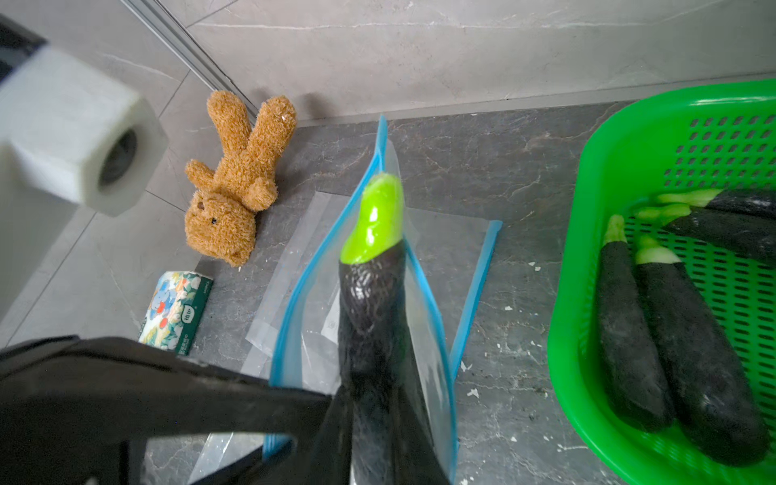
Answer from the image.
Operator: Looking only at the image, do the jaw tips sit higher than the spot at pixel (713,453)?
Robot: Yes.
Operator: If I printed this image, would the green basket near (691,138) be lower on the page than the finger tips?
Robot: No.
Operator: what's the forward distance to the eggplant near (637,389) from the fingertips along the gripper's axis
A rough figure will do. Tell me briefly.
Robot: Estimated 3in.
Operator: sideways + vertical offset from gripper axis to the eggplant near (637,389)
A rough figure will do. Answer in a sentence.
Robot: It's 8in right and 4in down in the gripper's frame.
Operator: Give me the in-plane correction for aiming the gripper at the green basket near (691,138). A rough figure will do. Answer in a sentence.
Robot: Move 10in right and 2in up.
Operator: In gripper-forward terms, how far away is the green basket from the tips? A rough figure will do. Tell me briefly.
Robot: 7in or so.
